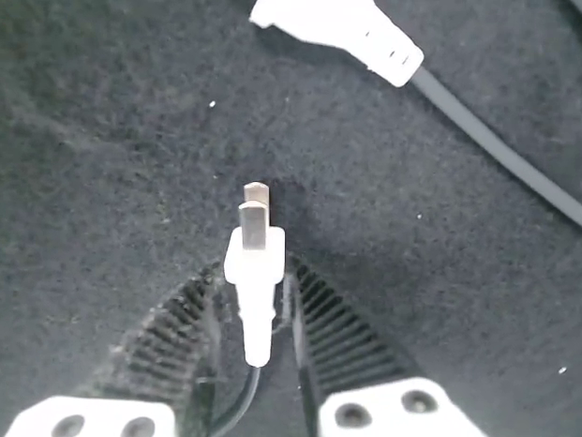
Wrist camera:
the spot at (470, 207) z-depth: 11.7 centimeters
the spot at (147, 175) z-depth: 11.4 centimeters
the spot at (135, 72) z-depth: 10.4 centimeters
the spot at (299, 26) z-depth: 9.6 centimeters
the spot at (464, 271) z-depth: 12.5 centimeters
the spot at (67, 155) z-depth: 11.2 centimeters
